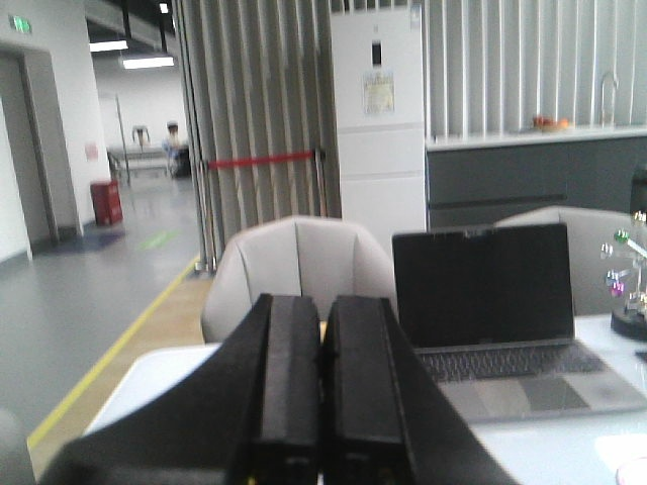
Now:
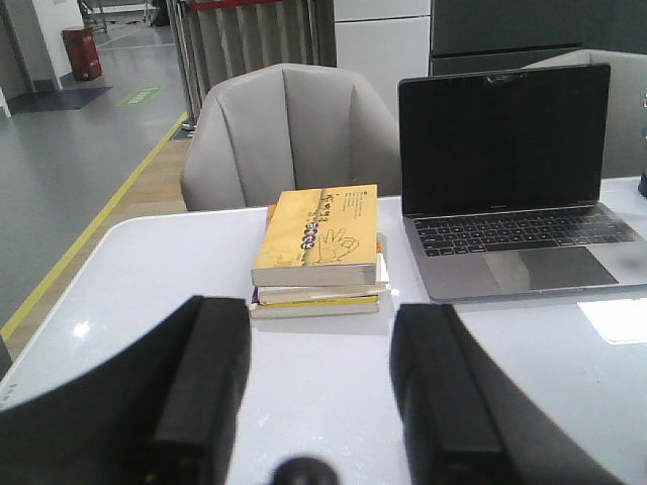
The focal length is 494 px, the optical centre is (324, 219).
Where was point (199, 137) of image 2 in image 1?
[220, 278]
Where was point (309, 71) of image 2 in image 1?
[318, 222]
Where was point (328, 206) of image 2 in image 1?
hidden
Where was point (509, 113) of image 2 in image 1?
[486, 261]
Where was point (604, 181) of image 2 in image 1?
[578, 319]
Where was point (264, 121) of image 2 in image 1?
[278, 265]
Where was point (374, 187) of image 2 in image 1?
hidden
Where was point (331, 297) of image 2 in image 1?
hidden
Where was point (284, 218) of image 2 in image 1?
hidden
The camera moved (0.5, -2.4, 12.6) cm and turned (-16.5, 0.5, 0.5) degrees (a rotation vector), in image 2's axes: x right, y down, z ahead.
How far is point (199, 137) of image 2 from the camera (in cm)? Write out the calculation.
Same point in image 1: (220, 278)
Lens distortion: small
With the camera's turn undone = (220, 278) rotated by (16.5, -0.5, -0.5) degrees = (215, 136)
Shift in x = 215 − 199 = 16 px
Pixels from centre = 215 − 324 = -109 px
Depth = (focal length × move right − pixels from centre × move ahead) / shift = (494 × 0.5 − (-109) × 12.6) / 16 = (247 − (-1373.4)) / 16 = 1620.4 / 16 = 101.3 cm
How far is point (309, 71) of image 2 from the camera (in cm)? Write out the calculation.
Same point in image 1: (318, 222)
Lens distortion: small
With the camera's turn undone = (318, 222) rotated by (16.5, -0.5, -0.5) degrees = (313, 76)
Shift in y = 76 − 71 = 5 px, too small to triangulate
Depth by eye ≈ 109.1 cm
